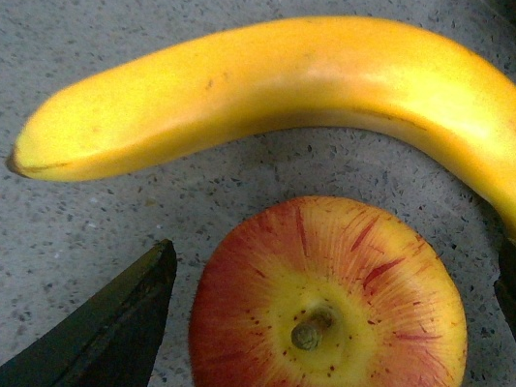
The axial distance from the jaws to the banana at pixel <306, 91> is 4.2cm.
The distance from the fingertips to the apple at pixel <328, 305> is 2.0cm.
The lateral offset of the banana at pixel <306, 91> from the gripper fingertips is 0.5cm left.
